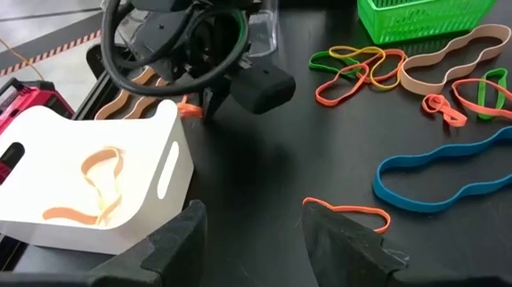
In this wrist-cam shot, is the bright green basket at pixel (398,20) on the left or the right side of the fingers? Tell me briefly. Right, I think.
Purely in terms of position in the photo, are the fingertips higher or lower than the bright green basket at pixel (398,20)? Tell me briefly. In the photo, the fingertips appear lower than the bright green basket at pixel (398,20).
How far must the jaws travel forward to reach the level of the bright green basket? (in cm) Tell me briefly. 31.0 centimetres ahead.
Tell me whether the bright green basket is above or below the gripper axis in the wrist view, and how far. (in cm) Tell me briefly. That's 10.2 centimetres up, gripper frame.
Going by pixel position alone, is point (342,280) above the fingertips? No.
